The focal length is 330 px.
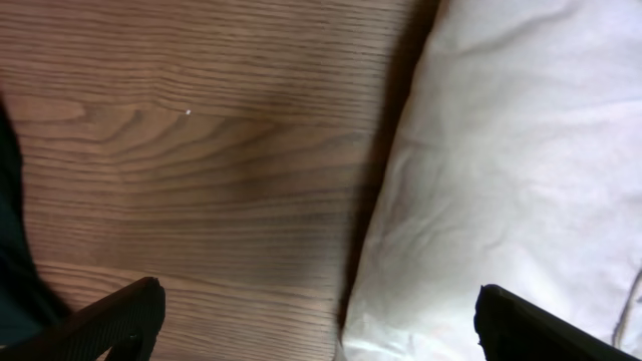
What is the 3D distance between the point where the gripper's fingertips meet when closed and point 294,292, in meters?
0.16

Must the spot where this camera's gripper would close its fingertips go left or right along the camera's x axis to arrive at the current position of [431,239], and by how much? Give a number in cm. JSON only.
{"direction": "right", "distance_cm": 7.7}

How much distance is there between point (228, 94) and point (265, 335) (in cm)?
18.4

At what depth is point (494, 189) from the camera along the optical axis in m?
0.22

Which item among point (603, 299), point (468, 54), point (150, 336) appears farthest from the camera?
point (603, 299)

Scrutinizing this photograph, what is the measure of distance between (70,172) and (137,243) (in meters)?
0.07

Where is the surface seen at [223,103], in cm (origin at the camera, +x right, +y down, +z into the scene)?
(-6.5, -5.1, 21.3)

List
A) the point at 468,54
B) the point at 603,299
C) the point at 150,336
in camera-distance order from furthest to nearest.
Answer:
the point at 603,299
the point at 468,54
the point at 150,336

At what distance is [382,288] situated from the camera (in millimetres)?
239

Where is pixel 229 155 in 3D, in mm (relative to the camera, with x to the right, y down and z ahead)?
(-64, -18, 222)

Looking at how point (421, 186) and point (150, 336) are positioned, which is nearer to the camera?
point (150, 336)

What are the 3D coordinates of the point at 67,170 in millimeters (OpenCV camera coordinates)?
(-183, -8, 232)

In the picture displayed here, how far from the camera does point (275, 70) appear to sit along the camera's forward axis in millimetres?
206

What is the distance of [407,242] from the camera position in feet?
0.75

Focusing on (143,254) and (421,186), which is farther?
(143,254)

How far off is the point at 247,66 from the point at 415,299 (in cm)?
20.1

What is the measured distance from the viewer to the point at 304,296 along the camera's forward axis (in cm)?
24.5

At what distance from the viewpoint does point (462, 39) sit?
19.5 centimetres

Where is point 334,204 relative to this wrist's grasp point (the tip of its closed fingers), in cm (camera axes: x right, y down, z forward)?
(0.9, -1.8, 13.1)

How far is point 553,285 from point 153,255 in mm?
293

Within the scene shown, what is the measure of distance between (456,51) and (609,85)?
9.5 centimetres

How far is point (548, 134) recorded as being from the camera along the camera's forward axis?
206 millimetres

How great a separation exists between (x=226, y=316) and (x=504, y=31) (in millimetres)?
275

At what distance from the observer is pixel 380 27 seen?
0.645 feet

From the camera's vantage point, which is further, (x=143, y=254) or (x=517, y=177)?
(x=143, y=254)

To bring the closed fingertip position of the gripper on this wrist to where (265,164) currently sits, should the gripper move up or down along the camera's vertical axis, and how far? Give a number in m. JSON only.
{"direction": "up", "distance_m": 0.045}

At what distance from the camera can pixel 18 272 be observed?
0.24 metres
